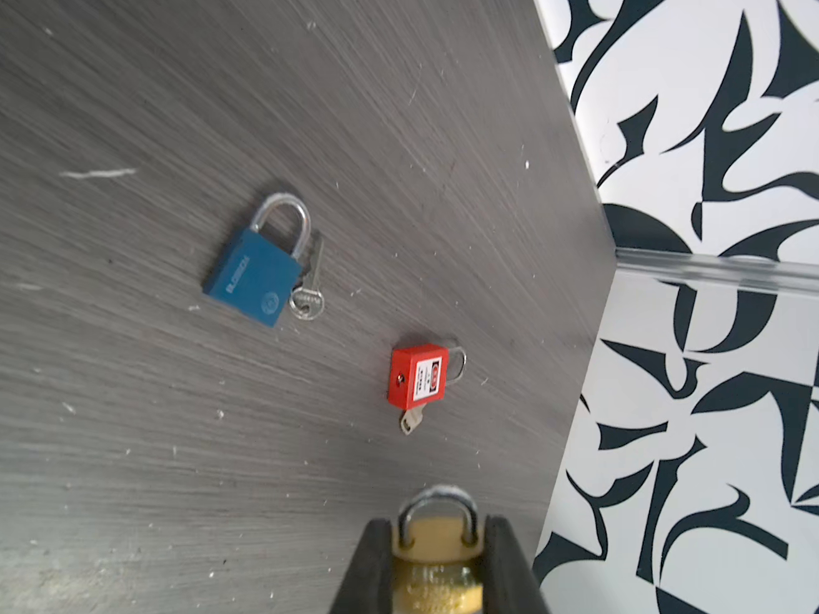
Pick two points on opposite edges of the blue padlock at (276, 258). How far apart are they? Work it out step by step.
Actual size ≈ 3.5 cm
Endpoints: (237, 238), (300, 271)
Size in the image = √((300 − 237)² + (271 − 238)²) = 71 px
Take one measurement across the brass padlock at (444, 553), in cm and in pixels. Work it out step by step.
Actual size ≈ 1.7 cm
Endpoints: (393, 553), (481, 553)
Size in the image = 481 − 393 = 88 px
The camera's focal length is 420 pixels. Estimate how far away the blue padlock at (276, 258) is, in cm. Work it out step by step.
Distance from the camera = focal length × actual size / size in the image = 420 × 3.5 / 71 = 20.7 cm
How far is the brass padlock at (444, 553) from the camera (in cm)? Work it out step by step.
Distance from the camera = focal length × actual size / size in the image = 420 × 1.7 / 88 = 8.1 cm
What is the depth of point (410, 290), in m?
0.317
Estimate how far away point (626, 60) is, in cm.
46.5
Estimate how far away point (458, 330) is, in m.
0.379
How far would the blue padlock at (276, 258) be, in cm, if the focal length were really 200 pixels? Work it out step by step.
Distance from the camera = focal length × actual size / size in the image = 200 × 3.5 / 71 = 9.9 cm
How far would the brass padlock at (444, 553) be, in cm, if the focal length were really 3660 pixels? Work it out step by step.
Distance from the camera = focal length × actual size / size in the image = 3660 × 1.7 / 88 = 70.7 cm
